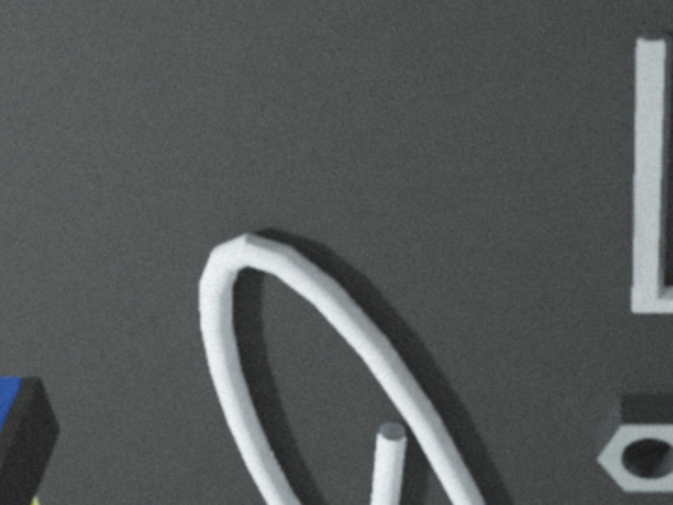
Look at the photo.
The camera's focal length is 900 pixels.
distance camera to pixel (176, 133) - 18 centimetres.
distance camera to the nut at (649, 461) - 20 centimetres.
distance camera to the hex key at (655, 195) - 16 centimetres.
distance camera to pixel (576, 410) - 20 centimetres.
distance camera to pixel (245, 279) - 20 centimetres.
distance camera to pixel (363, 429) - 22 centimetres.
